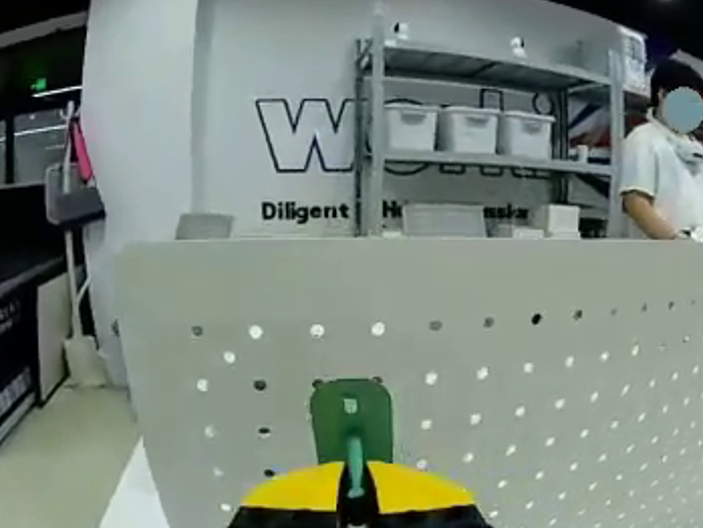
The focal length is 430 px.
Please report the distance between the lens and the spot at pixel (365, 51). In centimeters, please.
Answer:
230.8cm
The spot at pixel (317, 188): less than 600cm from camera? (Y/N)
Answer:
Y
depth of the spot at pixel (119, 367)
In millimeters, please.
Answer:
2127mm
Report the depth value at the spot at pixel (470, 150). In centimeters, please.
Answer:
205.9cm
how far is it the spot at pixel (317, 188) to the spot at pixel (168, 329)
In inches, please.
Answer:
95.5in
